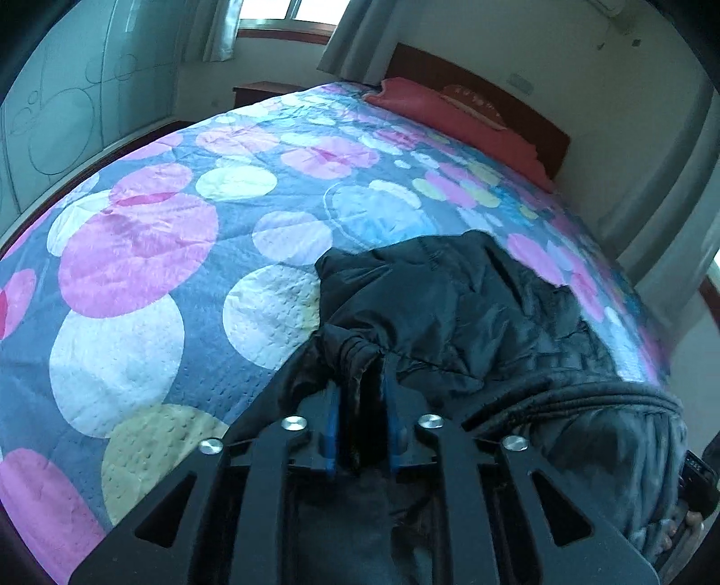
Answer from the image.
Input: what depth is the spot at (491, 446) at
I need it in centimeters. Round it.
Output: 7 centimeters
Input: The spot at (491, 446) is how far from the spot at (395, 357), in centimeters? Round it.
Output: 8 centimeters
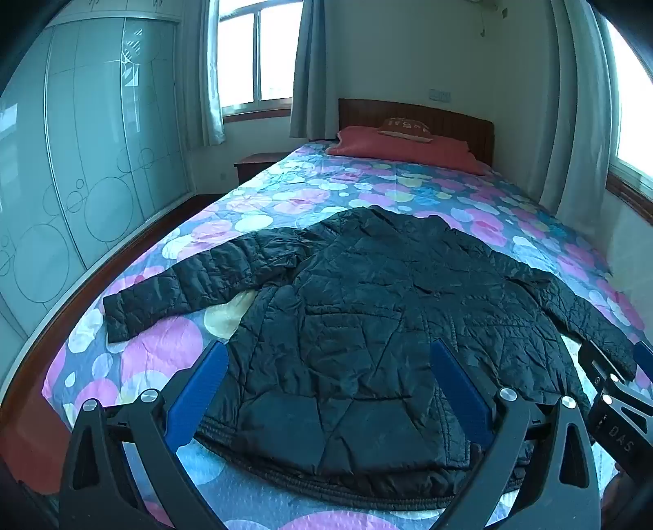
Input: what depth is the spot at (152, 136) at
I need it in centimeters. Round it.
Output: 154 centimeters
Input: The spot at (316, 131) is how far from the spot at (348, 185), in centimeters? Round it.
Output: 105 centimeters
